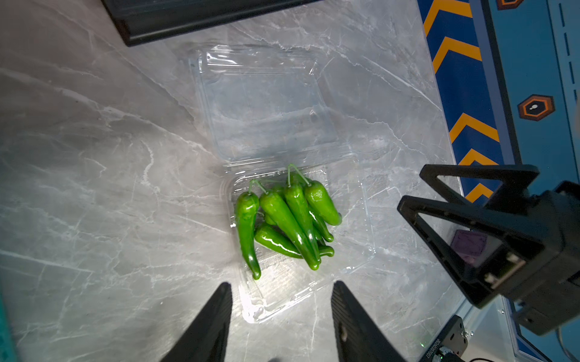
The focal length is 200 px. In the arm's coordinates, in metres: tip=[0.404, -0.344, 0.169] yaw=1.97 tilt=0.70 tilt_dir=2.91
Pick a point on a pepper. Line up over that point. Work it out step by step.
Pepper: pixel (248, 202)
Going straight down, the gripper lands at: (225, 236)
Gap right in the picture ≈ 0.014 m
Gap up in the picture ≈ 0.036 m
Picture right, in the arm's axes = (cos(yaw), sin(yaw)) = (cos(1.97), sin(1.97)) = (-0.389, 0.921)
Picture up, in the arm's axes = (-sin(yaw), cos(yaw)) = (-0.921, -0.389)
Move = gap right · picture right + gap up · picture up = 0.014 · (-0.389, 0.921) + 0.036 · (-0.921, -0.389) = (-0.039, -0.001) m
Target = tip + move = (0.404, -0.344) + (-0.039, -0.001) = (0.365, -0.345) m
Distance to move = √((-0.039)² + (-0.001)²) = 0.039 m
Lined up before the move (within 0.02 m)? 0.039 ≥ 0.02, so no
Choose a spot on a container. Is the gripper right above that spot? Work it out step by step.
Container: pixel (272, 117)
Going straight down, the gripper lands at: (225, 236)
Gap right in the picture ≈ 0.057 m
Gap up in the picture ≈ 0.137 m
Picture right, in the arm's axes = (cos(yaw), sin(yaw)) = (cos(1.97), sin(1.97)) = (-0.389, 0.921)
Picture up, in the arm's axes = (-sin(yaw), cos(yaw)) = (-0.921, -0.389)
Move = gap right · picture right + gap up · picture up = 0.057 · (-0.389, 0.921) + 0.137 · (-0.921, -0.389) = (-0.148, -0.001) m
Target = tip + move = (0.404, -0.344) + (-0.148, -0.001) = (0.256, -0.345) m
Distance to move = √((-0.148)² + (-0.001)²) = 0.148 m
Lined up (within 0.02 m)? 0.148 ≥ 0.02, so no
